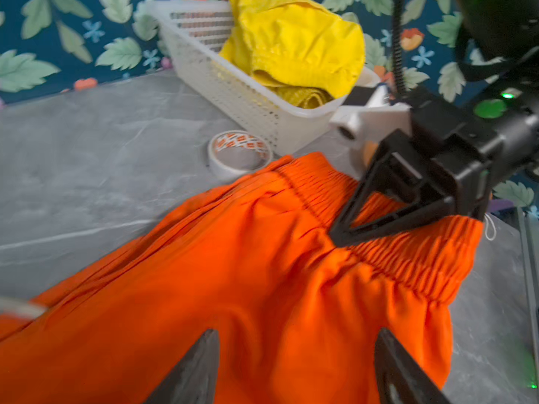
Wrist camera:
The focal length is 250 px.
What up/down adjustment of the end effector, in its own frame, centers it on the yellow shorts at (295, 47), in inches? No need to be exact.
5 inches up

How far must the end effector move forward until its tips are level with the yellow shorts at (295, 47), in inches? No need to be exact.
17 inches

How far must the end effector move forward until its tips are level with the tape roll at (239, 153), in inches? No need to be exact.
12 inches

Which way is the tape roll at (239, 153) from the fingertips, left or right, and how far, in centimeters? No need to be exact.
9 centimeters left

